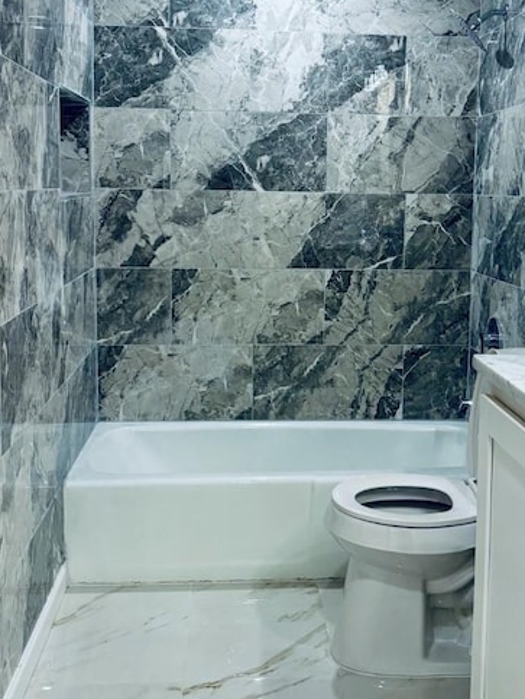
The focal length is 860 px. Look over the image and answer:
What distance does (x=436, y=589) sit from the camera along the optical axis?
247cm

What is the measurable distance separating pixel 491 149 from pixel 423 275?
627mm

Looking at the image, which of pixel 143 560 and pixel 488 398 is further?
pixel 143 560

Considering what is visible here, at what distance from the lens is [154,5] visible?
3.47 metres

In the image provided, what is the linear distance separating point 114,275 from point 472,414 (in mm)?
1742

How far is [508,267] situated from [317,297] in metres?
0.86

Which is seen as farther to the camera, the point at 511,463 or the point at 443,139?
the point at 443,139

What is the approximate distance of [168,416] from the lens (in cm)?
378

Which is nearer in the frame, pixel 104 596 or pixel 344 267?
pixel 104 596

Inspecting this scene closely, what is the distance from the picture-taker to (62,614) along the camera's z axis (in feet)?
9.46

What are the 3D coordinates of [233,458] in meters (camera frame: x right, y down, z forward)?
(-0.12, 0.46, 3.71)

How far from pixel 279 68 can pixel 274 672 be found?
7.63 feet

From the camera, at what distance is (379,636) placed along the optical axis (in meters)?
2.48

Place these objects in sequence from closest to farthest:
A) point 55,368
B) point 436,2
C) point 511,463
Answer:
point 511,463
point 55,368
point 436,2

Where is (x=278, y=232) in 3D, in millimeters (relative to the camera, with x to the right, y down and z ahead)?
(69, -505, 3650)

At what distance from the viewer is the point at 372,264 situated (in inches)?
145

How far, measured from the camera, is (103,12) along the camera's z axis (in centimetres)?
346

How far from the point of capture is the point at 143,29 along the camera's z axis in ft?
11.4

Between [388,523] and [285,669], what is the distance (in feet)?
1.76

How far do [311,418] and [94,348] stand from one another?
98cm

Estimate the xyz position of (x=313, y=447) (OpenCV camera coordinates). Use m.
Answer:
(0.22, 0.42, 3.73)

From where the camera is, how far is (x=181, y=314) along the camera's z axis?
12.1ft

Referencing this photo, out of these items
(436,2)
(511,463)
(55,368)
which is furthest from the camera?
(436,2)
